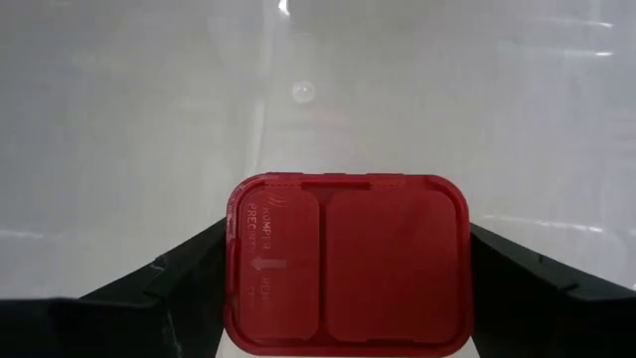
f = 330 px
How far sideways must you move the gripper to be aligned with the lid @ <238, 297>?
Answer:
Should be 30 millimetres left.
